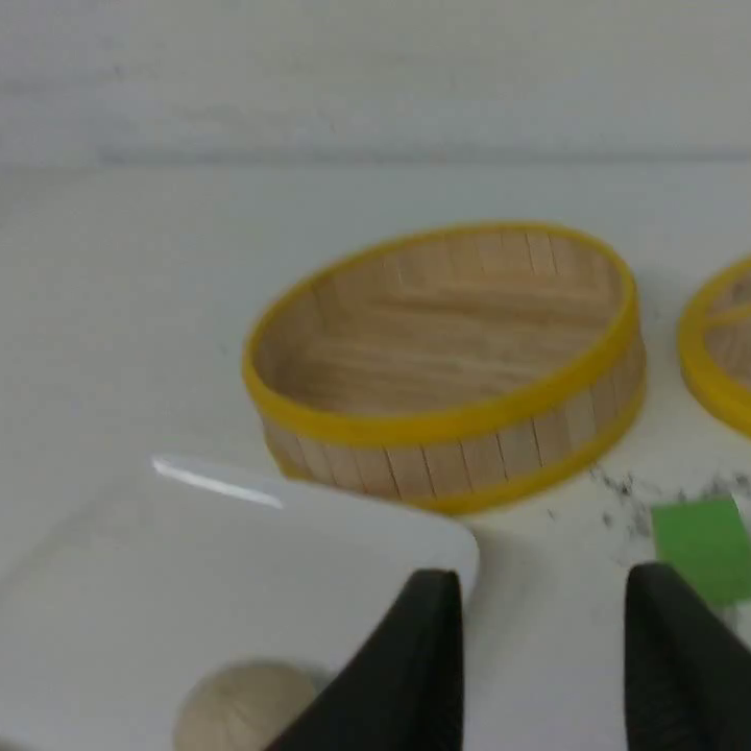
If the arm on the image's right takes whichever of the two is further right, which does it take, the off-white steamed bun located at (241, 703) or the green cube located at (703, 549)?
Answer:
The green cube
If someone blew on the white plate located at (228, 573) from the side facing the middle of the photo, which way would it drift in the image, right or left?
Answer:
Left
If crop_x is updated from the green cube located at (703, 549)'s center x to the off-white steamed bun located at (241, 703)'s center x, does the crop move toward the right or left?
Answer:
Left
